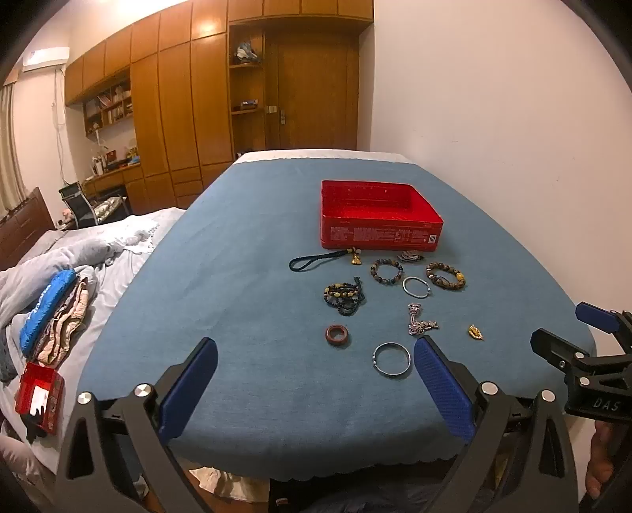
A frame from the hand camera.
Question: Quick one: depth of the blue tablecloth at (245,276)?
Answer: 15.8 in.

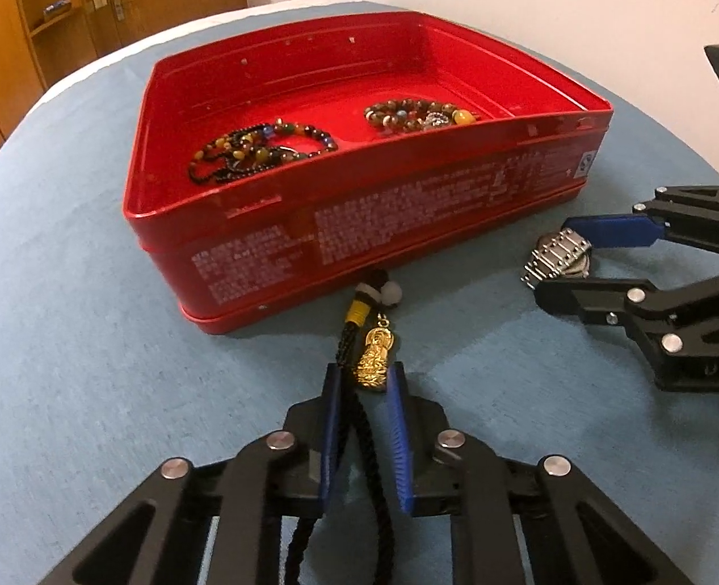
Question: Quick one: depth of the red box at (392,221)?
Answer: 5.2 in.

